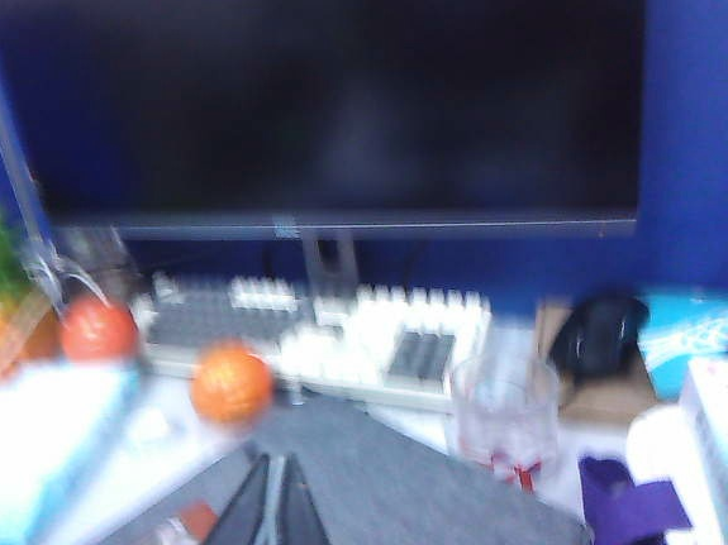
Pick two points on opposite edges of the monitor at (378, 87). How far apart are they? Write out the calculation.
True size ≈ 59.6 cm
Endpoints: (8, 87), (641, 87)
Size in the image = 641 − 8 = 633 px
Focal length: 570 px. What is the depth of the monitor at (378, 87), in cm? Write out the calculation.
Distance from the camera = focal length × true size / size in the image = 570 × 59.6 / 633 = 53.7 cm
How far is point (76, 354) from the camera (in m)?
0.609
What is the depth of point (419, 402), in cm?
51.9
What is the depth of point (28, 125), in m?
0.623
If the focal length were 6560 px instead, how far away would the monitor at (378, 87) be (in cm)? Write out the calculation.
Distance from the camera = focal length × true size / size in the image = 6560 × 59.6 / 633 = 617.7 cm
